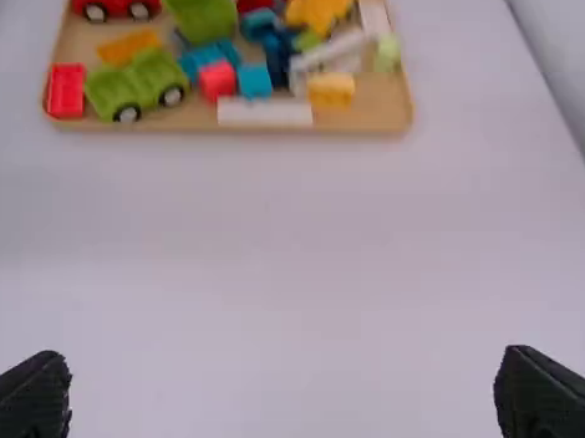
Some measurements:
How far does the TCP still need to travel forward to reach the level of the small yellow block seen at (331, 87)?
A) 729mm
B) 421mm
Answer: B)
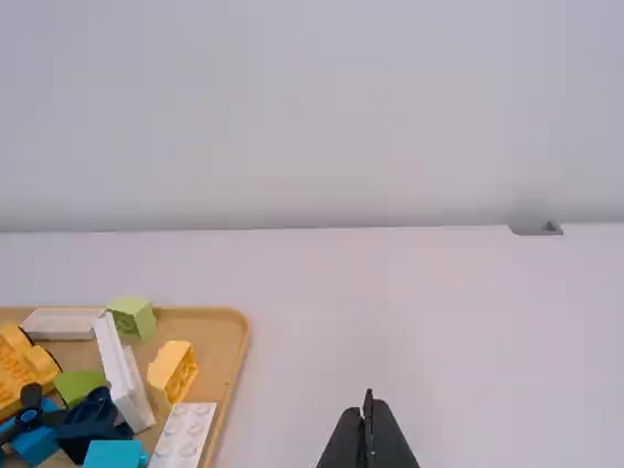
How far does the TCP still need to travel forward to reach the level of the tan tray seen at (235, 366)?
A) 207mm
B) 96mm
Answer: A)
